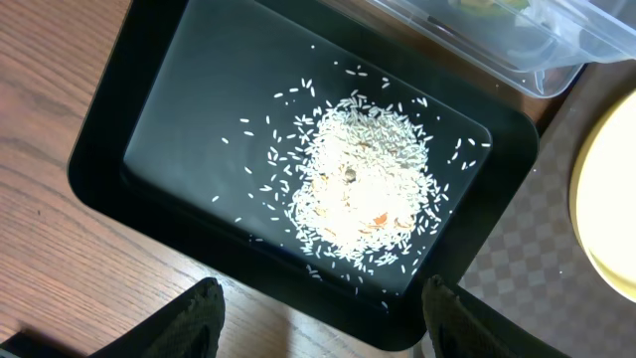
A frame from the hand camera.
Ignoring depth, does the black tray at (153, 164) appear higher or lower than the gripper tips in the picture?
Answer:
Higher.
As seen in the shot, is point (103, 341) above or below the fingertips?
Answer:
Below.
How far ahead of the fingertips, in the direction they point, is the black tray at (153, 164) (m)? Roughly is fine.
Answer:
0.16m.
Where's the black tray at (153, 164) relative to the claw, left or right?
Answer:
Left.
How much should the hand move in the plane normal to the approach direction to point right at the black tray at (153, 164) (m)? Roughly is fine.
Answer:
Left by 0.13m; down by 0.03m.
